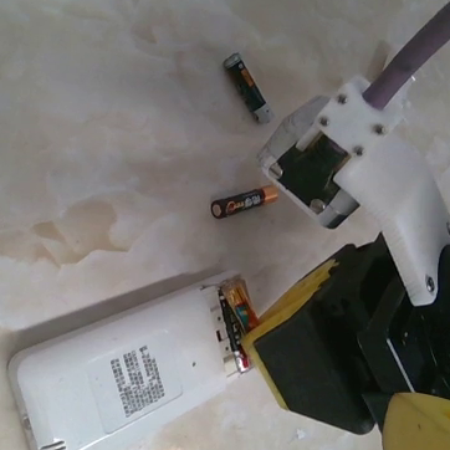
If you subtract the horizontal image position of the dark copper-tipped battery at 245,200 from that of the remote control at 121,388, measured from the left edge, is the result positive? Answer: no
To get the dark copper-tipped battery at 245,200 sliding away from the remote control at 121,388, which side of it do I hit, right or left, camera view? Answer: left
